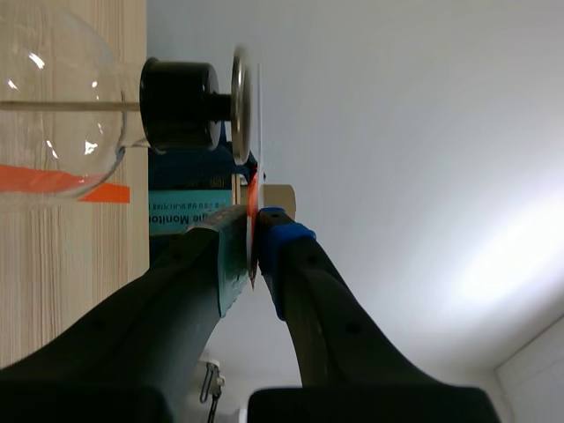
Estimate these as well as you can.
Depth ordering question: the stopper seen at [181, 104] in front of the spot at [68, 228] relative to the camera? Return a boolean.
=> True
